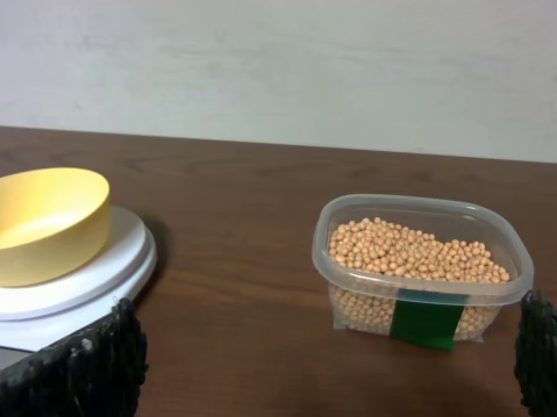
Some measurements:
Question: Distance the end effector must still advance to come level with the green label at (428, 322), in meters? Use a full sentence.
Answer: Moving straight along its axis, the tool tip reaches the level of the green label at (428, 322) after 0.141 meters.

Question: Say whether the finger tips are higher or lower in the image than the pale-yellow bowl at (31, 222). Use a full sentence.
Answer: The finger tips are lower in the image.

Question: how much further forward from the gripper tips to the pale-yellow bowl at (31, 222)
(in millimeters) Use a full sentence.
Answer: The along-axis distance from the fingertips to the pale-yellow bowl at (31, 222) works out to 219 millimeters.

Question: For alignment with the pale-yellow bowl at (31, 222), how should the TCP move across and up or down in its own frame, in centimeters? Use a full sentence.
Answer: The in-plane displacement from the gripper axis to the pale-yellow bowl at (31, 222) amounts to 25.7 centimeters left and 7.8 centimeters down.

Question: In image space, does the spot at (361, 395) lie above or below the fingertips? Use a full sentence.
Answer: In the picture, the spot at (361, 395) is below the fingertips.

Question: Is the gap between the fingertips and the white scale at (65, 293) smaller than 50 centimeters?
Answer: Yes

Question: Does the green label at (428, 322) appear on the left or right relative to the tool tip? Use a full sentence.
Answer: With the gripper as reference, the green label at (428, 322) sits to the right.

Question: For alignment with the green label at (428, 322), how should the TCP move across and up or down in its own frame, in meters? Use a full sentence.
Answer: To center the green label at (428, 322) on the tool axis, the gripper moves 0.075 meters right and 0.117 meters down.

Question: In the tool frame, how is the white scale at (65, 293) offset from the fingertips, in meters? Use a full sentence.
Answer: The hand-frame displacement from the fingertips to the white scale at (65, 293) is 0.190 meters left, 0.101 meters down and 0.150 meters forward.

